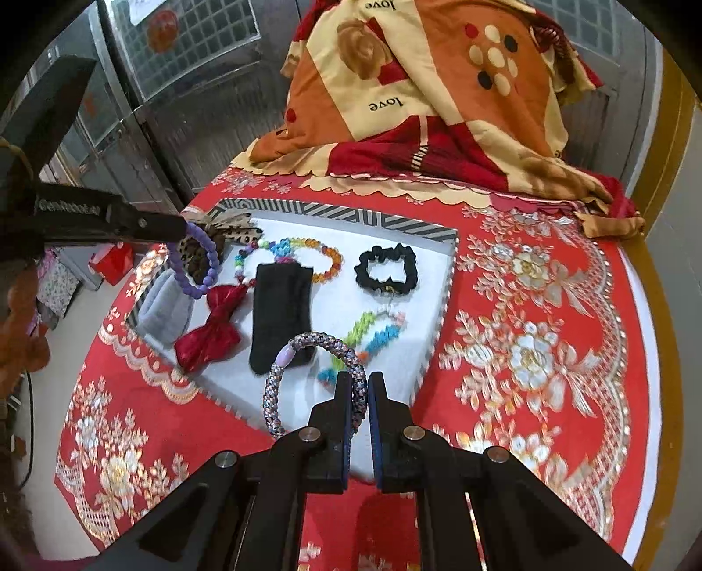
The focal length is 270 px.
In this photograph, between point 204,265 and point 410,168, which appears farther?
point 410,168

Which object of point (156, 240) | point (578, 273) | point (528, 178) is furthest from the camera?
point (528, 178)

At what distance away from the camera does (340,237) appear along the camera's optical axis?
0.30m

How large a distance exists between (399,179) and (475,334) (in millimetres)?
253

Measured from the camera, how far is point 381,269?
27.1 cm

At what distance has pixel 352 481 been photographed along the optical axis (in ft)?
0.57

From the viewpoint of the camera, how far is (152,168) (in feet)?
2.66

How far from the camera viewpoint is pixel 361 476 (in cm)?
17.3

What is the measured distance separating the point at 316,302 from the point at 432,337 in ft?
0.38

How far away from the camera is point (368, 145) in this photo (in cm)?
36.6

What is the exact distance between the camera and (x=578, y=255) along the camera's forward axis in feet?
0.82

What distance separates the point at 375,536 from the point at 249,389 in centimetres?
16.2

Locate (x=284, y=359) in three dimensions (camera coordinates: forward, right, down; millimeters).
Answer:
(129, -34, 24)

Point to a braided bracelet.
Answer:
(293, 349)

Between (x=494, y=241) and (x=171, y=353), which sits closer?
(x=171, y=353)

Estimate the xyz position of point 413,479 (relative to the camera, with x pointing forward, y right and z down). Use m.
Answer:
(0.066, 0.017, 0.048)

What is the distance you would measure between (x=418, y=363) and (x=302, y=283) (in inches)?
4.95

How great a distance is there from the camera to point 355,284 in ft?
0.87
